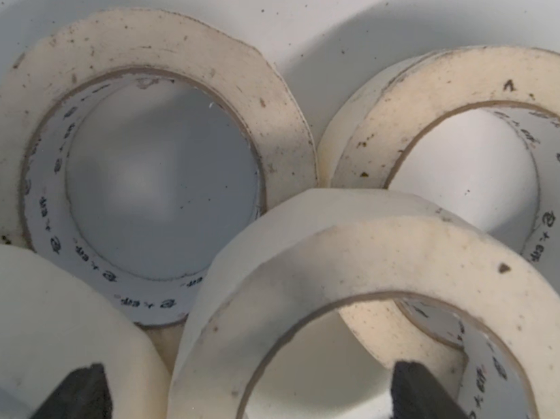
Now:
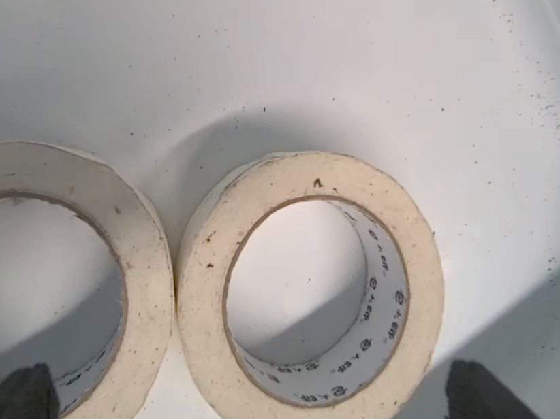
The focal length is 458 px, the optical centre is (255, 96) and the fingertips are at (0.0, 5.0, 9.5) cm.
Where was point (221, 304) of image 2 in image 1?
[375, 223]
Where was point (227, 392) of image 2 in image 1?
[373, 320]
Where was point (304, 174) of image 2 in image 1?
[493, 73]
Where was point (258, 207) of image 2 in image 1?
[429, 109]
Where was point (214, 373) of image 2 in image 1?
[368, 298]
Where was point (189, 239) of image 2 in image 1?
[335, 143]
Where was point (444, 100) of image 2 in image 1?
out of view
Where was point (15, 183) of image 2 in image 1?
[151, 58]
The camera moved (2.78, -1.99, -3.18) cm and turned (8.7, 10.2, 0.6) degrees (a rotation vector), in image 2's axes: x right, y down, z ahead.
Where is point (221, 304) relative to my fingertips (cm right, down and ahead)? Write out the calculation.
Match in image 1: (375, 223)
Lens distortion: small
With the camera's turn undone = (375, 223) rotated by (-8.7, -10.2, -0.6) degrees = (297, 296)
Shift in x = 297 − 221 = 76 px
Pixels from centre = 297 − 255 = 42 px
Depth = (focal length × move right − pixels from centre × move ahead) / shift = (458 × 2.78 − 42 × (-3.18)) / 76 = (1273.24 − (-133.56)) / 76 = 1406.8 / 76 = 18.5 cm
Right of the camera ≈ -1.4 cm
Down from the camera ≈ 7.8 cm
From the fingertips = (right, down, depth) − fingertips = (-1.4, 7.8, 18.5) − (0.0, 5.0, 9.5) = (-1.4, 2.8, 9.0) cm
Between the fingers? no
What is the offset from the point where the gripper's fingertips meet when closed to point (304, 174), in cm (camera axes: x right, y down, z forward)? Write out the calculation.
Match in image 1: (493, 73)
Lens distortion: small
With the camera's turn undone = (493, 73) rotated by (-8.7, -10.2, -0.6) degrees = (398, 140)
Shift in x = 398 − 304 = 94 px
Pixels from centre = 398 − 255 = 143 px
Depth = (focal length × move right − pixels from centre × move ahead) / shift = (458 × 2.78 − 143 × (-3.18)) / 94 = (1273.24 − (-454.74)) / 94 = 1727.98 / 94 = 18.4 cm
Right of the camera ≈ 2.0 cm
Down from the camera ≈ 2.9 cm
From the fingertips = (right, down, depth) − fingertips = (2.0, 2.9, 18.4) − (0.0, 5.0, 9.5) = (2.0, -2.1, 8.9) cm
Between the fingers? no
